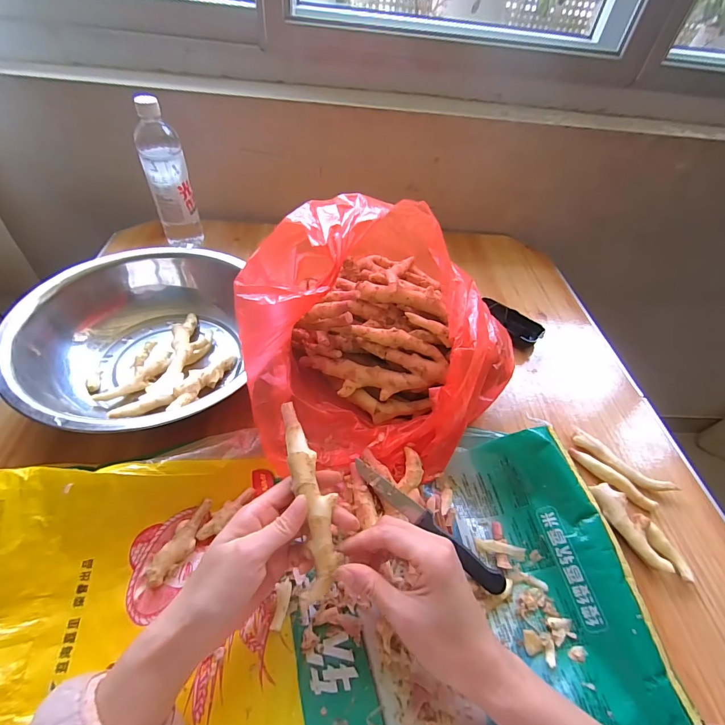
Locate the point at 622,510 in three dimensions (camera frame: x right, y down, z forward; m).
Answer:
(0.279, 0.158, 0.408)

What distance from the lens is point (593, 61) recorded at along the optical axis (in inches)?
26.07

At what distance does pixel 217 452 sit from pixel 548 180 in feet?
2.544

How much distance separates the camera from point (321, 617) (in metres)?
0.326

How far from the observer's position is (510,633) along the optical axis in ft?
1.112

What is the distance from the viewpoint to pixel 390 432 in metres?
0.434

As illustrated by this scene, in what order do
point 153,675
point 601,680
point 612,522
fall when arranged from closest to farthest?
point 153,675
point 601,680
point 612,522

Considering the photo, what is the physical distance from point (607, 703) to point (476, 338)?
1.067ft

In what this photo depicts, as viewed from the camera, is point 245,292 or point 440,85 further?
point 440,85

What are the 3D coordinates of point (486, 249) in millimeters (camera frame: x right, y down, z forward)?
(253, -231, 779)

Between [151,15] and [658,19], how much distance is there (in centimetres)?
83.1

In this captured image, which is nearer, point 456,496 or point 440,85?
point 456,496

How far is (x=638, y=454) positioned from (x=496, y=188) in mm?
547

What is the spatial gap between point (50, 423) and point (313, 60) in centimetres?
68.2

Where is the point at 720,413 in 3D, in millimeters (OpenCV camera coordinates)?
(1331, 190, 1417)

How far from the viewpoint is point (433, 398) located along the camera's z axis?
0.417m

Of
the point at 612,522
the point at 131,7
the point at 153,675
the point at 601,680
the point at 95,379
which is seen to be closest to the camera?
the point at 153,675

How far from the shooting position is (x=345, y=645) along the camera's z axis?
318mm

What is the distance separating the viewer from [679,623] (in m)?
0.358

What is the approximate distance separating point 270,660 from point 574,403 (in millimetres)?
467

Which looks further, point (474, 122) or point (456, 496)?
point (474, 122)

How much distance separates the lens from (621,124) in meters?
0.707

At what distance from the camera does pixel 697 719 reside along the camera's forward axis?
0.307m
